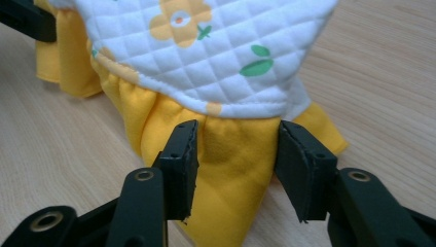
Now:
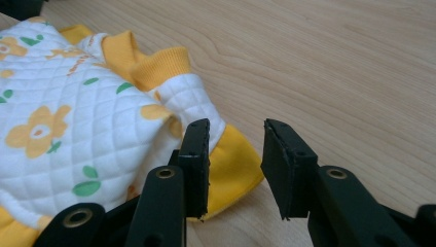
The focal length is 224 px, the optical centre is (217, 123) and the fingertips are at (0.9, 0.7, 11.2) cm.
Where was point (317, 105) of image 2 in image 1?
[378, 84]
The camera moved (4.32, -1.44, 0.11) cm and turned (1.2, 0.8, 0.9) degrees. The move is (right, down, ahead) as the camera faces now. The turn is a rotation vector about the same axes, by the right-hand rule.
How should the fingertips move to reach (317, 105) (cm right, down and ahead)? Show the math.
Match in image 1: (378, 84)
Lens distortion: small
Corrected for the turn = (378, 84) rotated by (-1.2, -0.8, -0.9) degrees = (372, 87)
Parallax in x = 372 - 317 = 55 px
Pixels from centre = 372 - 217 = 155 px
Depth = (focal length * move right - pixels from centre * move ahead) / parallax = (224 * 4.32 - 155 * 0.11) / 55 = (967.68 - 17.05) / 55 = 950.63 / 55 = 17.3 cm
Right of the camera = (x - centre x) * depth / focal length = (317 - 217) * 17.3 / 224 = 7.7 cm
Down from the camera = (y - centre y) * depth / focal length = (105 - 123) * 17.3 / 224 = -1.4 cm
Offset = (right, down, depth) - fingertips = (7.7, -1.4, 17.3) - (0.9, 0.7, 11.2) = (6.8, -2.1, 6.1) cm
Would the fingertips close on that exact spot? no
